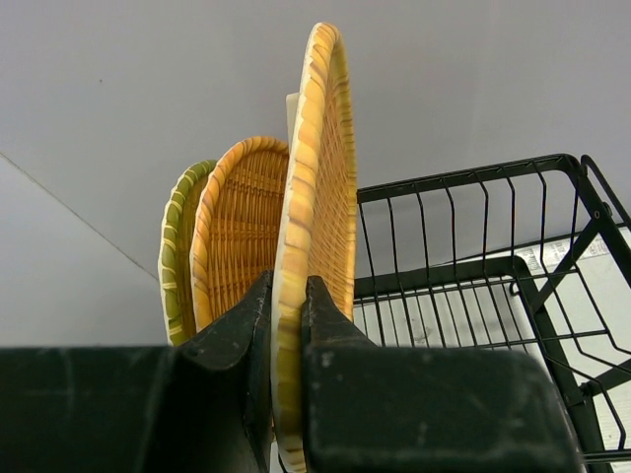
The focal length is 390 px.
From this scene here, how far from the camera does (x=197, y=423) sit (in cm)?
4.6

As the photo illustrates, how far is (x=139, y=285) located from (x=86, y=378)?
0.451 m

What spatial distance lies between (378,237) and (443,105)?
0.185 metres

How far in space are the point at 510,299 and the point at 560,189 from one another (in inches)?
5.70

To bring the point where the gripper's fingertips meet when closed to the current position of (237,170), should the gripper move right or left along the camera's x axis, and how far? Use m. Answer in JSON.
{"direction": "left", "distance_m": 0.033}

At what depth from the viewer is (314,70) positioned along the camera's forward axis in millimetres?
142

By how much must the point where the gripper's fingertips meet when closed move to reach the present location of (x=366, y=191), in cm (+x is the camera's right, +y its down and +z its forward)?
(5.2, -5.6, 16.4)

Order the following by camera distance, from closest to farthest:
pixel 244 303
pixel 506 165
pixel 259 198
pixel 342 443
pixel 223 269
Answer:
pixel 342 443 → pixel 244 303 → pixel 223 269 → pixel 259 198 → pixel 506 165

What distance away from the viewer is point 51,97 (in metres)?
0.266

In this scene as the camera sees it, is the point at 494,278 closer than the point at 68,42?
No

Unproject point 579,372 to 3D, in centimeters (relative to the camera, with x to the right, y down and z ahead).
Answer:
(25.4, 12.5, 35.9)

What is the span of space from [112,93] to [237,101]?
8.6 cm

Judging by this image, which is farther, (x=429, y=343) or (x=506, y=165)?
(x=429, y=343)

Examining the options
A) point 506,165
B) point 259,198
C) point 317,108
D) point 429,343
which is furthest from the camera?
point 429,343

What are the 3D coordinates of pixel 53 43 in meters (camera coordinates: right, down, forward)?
(-0.159, -0.123, 0.239)

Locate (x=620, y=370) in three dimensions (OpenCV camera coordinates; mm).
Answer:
(240, 100, 294)

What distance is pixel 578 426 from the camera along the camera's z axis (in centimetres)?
35.1

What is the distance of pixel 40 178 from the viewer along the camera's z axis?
322 mm

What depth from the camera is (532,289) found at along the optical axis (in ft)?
1.379

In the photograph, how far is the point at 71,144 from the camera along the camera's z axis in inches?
11.77

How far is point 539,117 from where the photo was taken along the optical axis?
0.336 meters

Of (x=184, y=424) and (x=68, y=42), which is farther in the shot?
(x=68, y=42)

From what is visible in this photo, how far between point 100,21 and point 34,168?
5.83 inches

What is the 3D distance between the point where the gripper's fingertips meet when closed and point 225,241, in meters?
0.062

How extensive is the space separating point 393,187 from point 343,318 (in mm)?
228

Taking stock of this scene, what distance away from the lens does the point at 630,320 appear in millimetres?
444

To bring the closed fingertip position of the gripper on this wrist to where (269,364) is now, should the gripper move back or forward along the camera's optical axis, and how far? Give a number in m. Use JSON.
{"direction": "back", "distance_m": 0.061}
